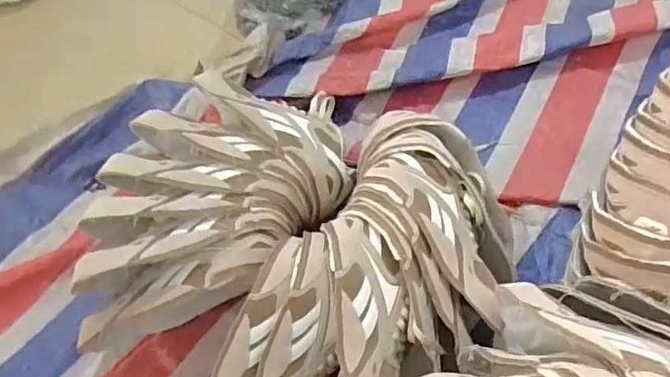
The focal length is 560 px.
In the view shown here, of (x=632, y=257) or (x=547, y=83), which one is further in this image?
(x=547, y=83)

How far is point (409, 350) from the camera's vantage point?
0.64 metres

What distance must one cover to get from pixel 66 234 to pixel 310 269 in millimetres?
409

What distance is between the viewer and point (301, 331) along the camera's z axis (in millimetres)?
592

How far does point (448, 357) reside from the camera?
61.0cm

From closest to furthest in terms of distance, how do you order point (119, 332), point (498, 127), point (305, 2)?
point (119, 332)
point (498, 127)
point (305, 2)

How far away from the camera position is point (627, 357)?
15.35 inches

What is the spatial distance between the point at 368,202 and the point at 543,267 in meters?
0.27

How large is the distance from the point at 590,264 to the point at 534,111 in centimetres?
34.8

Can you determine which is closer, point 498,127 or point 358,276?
point 358,276

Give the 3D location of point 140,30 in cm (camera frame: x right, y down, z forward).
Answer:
(-40.5, -32.9, 123.7)

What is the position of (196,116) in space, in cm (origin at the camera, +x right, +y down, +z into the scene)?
(-20.0, -10.4, 84.9)

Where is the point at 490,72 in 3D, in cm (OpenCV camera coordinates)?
(26.3, -19.5, 94.7)

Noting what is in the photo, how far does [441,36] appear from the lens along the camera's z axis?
0.99m

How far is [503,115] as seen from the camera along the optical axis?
0.89m

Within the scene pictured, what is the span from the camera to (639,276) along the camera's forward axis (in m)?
0.55

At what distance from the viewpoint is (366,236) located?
2.013ft

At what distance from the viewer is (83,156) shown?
870 millimetres

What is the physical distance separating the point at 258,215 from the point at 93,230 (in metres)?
0.18

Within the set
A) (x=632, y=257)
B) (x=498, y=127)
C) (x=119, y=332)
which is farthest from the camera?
(x=498, y=127)

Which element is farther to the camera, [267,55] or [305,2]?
[305,2]

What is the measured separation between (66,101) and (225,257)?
73.1 centimetres

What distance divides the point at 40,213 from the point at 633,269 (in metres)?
0.79
